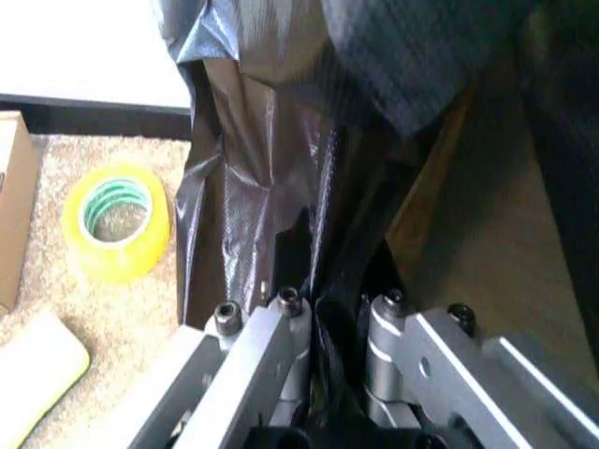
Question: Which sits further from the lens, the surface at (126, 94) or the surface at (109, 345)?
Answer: surface at (126, 94)

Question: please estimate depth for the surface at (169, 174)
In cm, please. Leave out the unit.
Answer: 47.4

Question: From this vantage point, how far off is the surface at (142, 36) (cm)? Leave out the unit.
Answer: 38.7

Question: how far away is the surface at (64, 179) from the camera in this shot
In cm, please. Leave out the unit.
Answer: 43.9

